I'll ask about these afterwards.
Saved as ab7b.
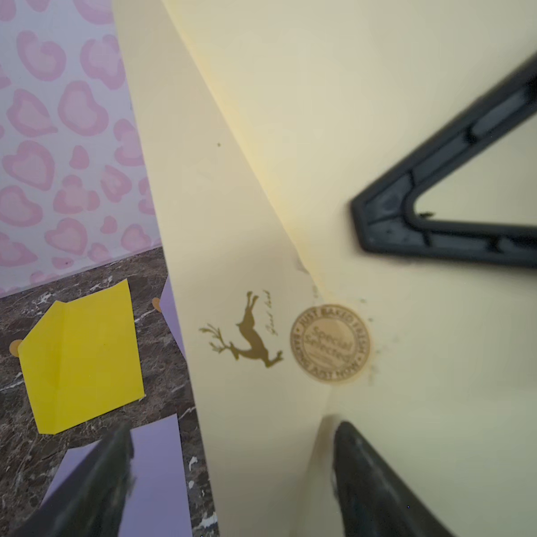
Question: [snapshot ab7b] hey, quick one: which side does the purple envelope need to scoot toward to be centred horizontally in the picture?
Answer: Right

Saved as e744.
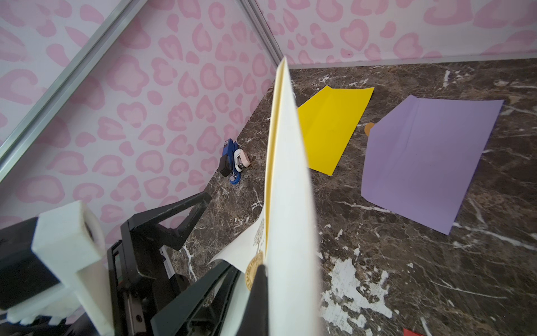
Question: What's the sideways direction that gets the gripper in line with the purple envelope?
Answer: Right

